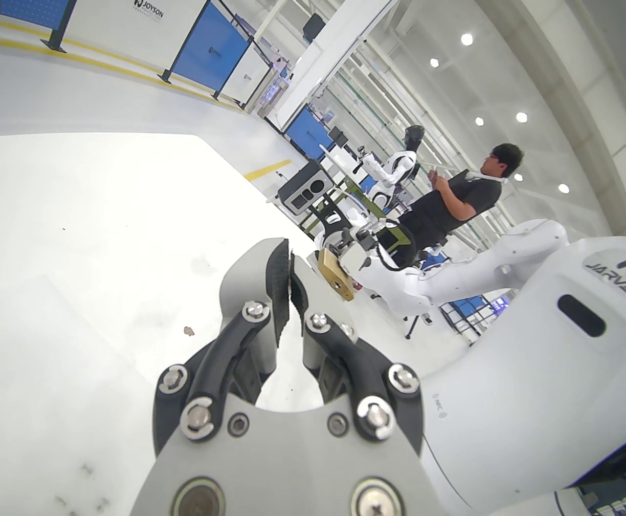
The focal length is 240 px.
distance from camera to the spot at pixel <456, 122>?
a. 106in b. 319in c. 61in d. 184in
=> d.
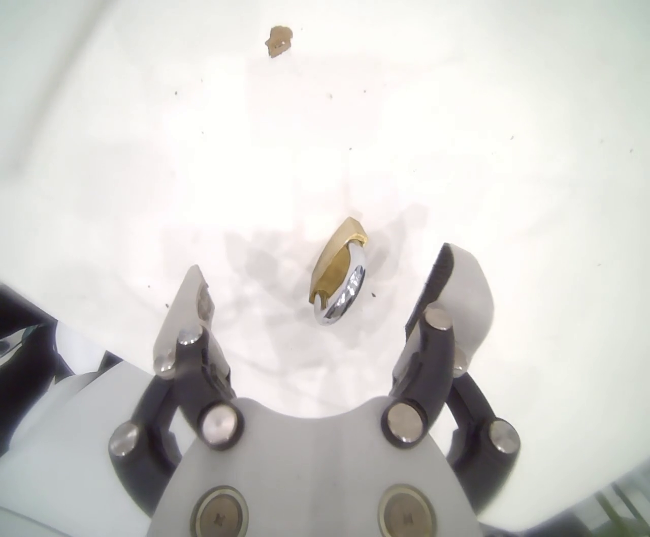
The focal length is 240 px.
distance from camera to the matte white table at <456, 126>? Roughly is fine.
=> 5in
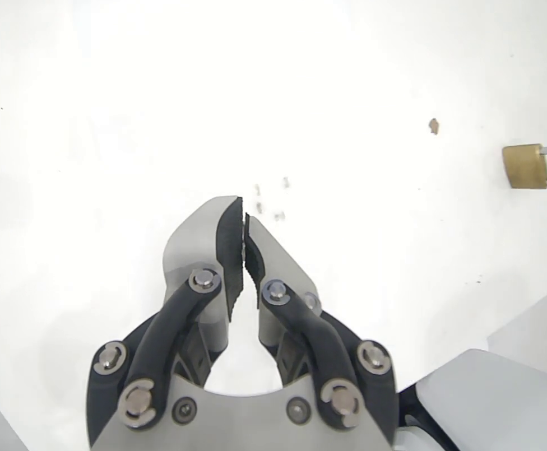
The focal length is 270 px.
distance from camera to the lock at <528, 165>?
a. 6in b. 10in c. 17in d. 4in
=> b.
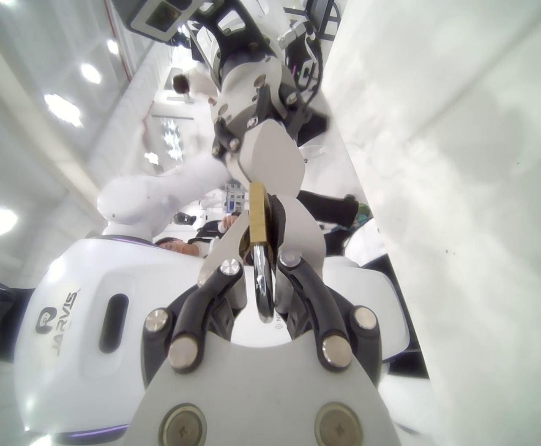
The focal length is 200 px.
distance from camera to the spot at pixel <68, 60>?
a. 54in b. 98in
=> b.
